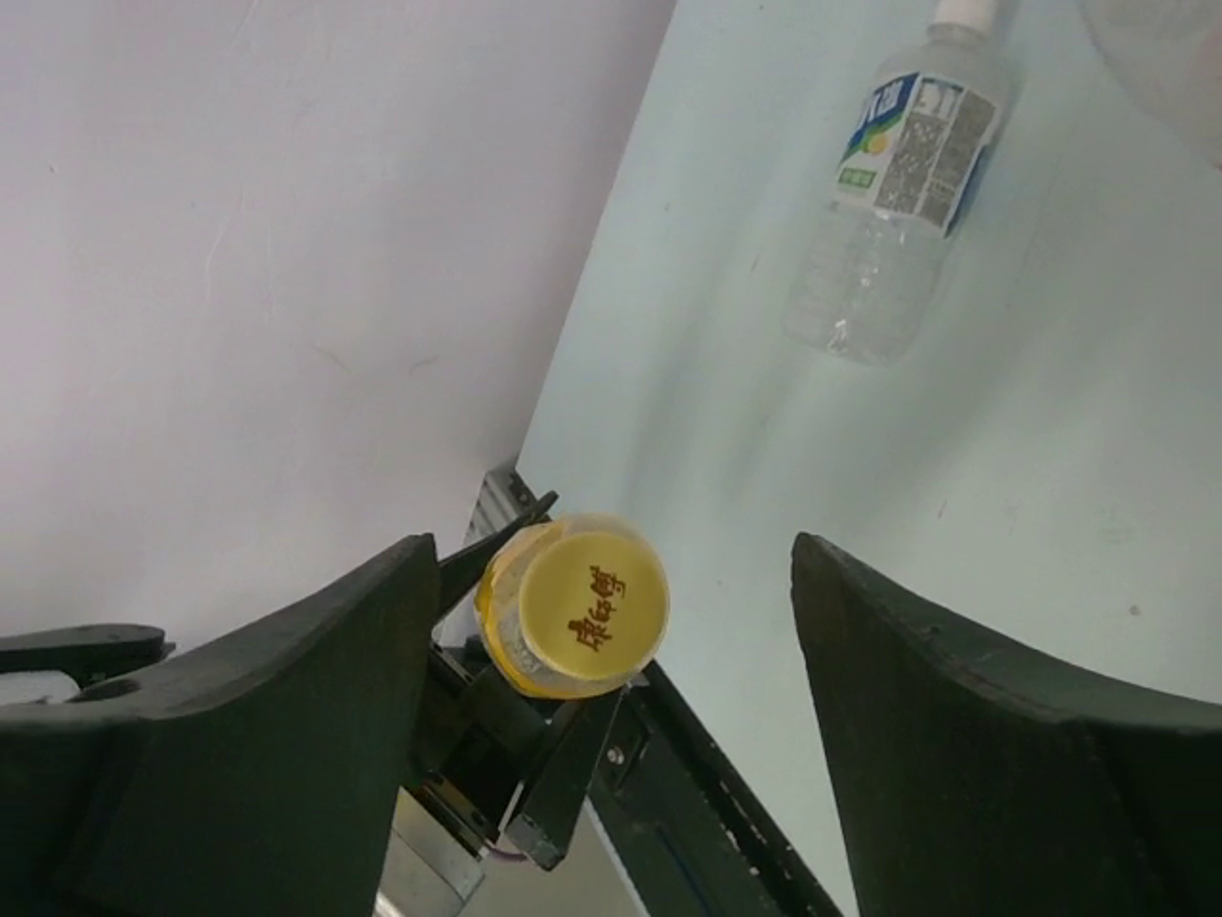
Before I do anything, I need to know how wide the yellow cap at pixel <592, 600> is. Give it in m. 0.030 m.
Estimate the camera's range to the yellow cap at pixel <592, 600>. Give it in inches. 5.9 in.
